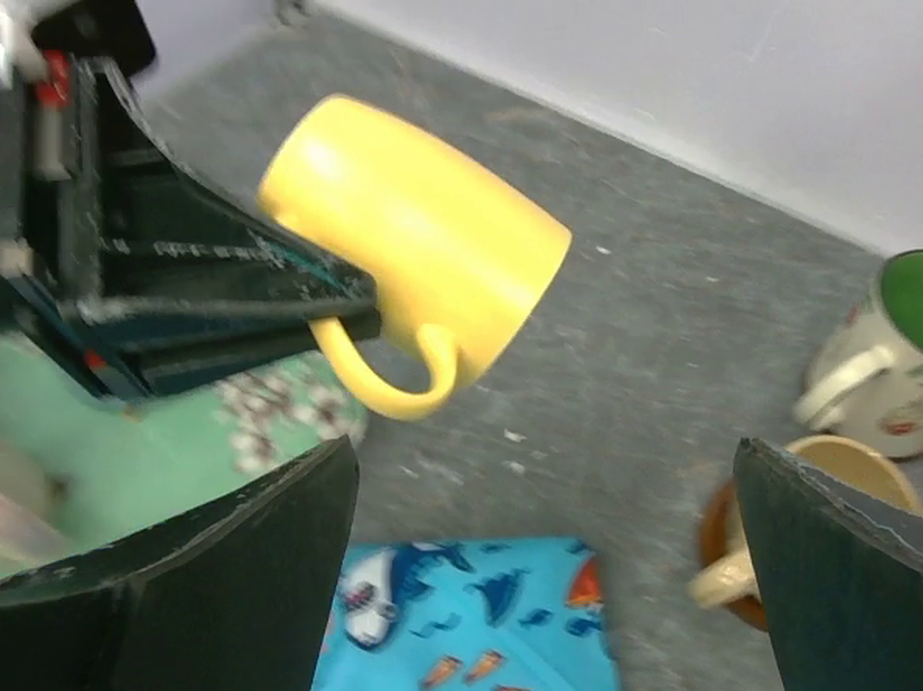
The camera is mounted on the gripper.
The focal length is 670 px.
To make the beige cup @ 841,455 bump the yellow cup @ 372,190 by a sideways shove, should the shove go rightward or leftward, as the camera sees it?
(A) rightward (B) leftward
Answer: (B) leftward
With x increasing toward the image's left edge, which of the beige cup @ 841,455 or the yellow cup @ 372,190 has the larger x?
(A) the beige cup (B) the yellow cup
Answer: (B) the yellow cup
